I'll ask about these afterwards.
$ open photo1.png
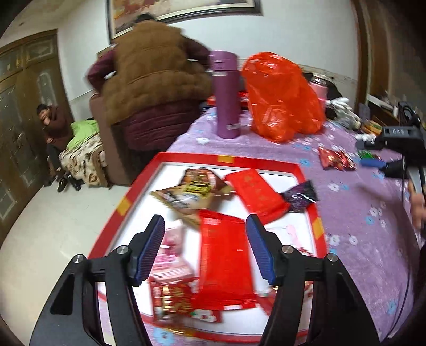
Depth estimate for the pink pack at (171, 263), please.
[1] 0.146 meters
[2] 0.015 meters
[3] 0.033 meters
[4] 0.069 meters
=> 1
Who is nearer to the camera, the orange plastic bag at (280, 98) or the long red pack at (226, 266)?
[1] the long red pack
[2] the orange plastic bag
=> 1
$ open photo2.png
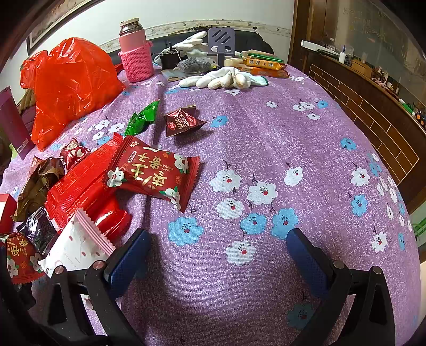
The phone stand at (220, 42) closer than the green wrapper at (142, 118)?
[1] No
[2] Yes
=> 1
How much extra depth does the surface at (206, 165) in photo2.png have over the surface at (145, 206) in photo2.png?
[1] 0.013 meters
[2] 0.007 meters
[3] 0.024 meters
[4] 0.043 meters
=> 3
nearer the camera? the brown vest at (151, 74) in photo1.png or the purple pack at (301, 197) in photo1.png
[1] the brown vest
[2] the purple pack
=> 2
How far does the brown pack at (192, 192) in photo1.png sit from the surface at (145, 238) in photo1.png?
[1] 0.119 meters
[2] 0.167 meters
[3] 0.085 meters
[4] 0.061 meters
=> 1
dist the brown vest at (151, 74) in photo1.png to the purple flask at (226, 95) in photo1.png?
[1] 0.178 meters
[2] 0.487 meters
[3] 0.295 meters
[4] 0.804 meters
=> 2
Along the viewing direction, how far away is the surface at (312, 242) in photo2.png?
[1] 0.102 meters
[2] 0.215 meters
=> 1
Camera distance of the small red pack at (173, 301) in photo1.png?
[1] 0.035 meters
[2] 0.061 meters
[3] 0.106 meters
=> 3
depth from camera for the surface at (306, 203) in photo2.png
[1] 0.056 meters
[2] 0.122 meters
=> 2
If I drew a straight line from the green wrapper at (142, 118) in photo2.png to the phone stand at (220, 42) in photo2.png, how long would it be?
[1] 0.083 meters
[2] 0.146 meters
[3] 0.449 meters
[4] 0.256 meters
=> 4
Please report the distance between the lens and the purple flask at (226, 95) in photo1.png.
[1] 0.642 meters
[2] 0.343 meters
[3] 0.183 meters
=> 2
